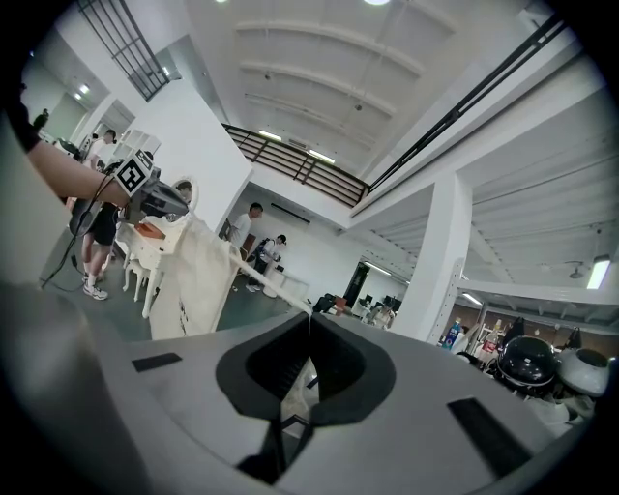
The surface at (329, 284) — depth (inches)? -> 167.6 inches
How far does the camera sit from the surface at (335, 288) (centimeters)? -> 428.2 centimeters
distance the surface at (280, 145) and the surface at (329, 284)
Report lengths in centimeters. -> 408.4 centimeters
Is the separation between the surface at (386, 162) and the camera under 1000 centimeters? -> yes
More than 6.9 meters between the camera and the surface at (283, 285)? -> no
